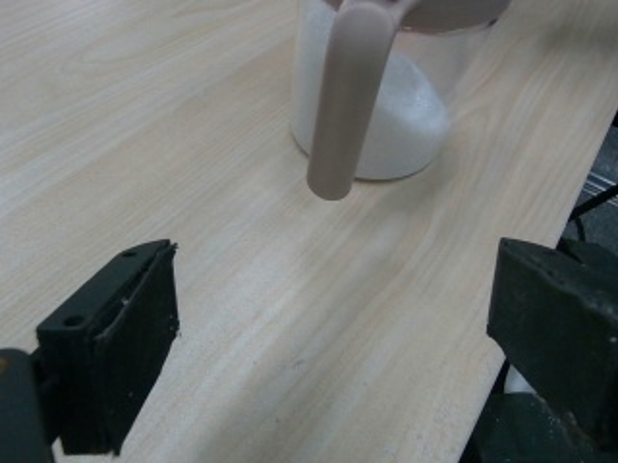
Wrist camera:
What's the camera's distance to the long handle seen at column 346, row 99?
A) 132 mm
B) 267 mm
A)
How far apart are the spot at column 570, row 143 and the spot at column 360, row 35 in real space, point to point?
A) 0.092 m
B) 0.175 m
B)
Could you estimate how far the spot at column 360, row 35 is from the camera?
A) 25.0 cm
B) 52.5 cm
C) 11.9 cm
C)
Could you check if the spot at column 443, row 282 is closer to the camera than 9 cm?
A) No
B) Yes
A)
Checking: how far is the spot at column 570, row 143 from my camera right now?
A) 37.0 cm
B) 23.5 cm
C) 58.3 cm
B)
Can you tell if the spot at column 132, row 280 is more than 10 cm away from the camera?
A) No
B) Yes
A)
